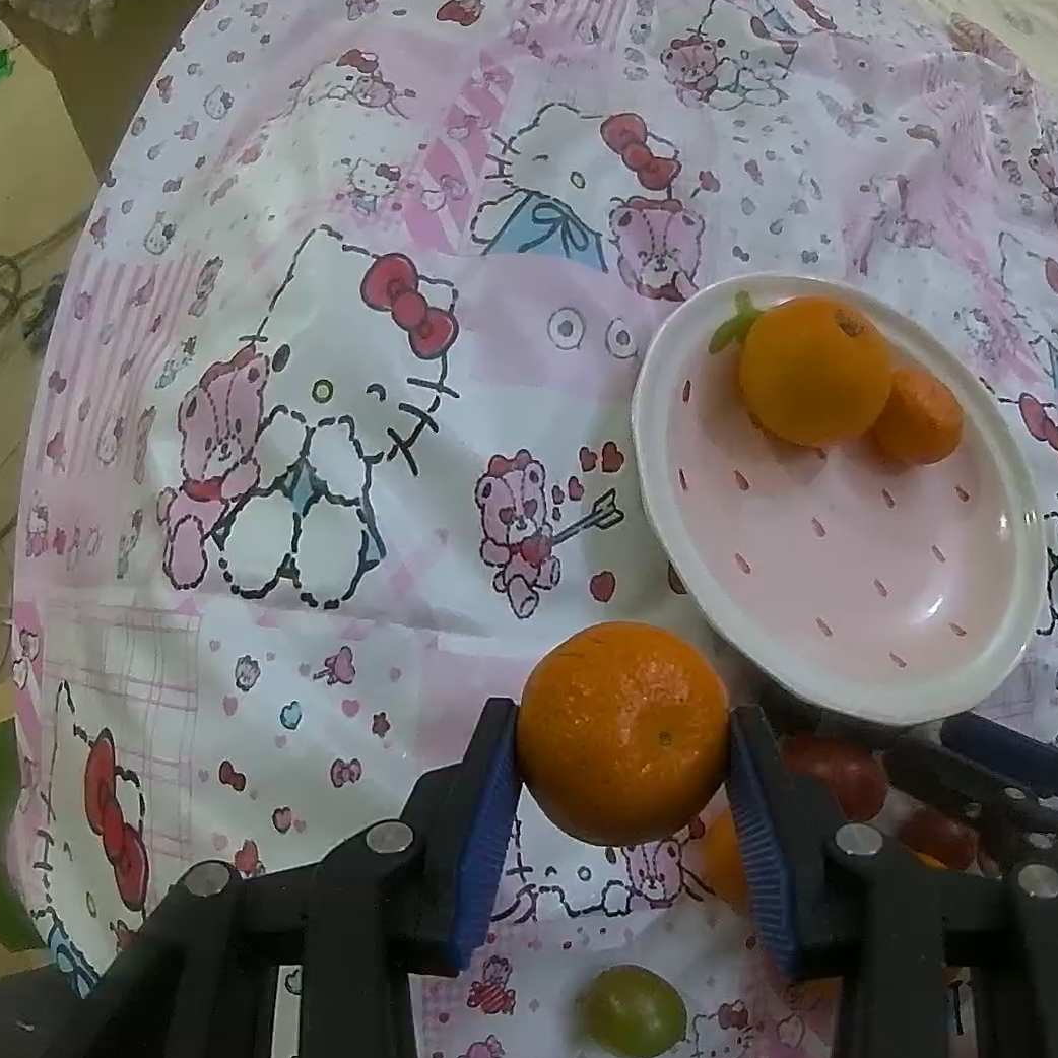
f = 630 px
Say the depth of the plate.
24 centimetres
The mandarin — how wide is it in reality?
4 centimetres
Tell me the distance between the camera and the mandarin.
10 centimetres
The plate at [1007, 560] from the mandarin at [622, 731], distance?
23 centimetres
